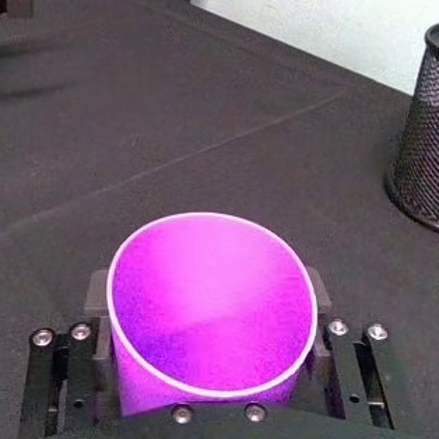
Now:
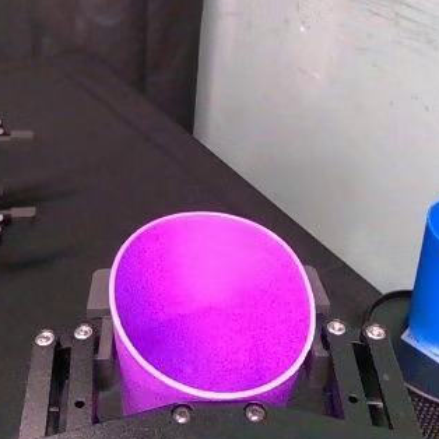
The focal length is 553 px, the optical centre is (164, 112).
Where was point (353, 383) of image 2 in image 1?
on the gripper
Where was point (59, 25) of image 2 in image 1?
out of view
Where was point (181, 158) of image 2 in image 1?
[185, 20]
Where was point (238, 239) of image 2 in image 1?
moved
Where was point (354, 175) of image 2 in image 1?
[364, 62]
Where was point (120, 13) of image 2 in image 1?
out of view
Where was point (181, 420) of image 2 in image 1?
on the gripper
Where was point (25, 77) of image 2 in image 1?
out of view
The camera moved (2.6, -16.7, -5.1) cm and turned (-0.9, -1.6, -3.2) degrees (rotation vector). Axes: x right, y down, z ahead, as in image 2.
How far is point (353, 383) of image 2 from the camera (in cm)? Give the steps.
Same point in image 1: it moves with the camera, so can't triangulate
Estimated depth ≈ 12.7 cm
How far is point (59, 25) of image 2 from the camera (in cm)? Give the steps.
Same point in image 1: out of view, so can't triangulate
Estimated depth ≈ 93.6 cm
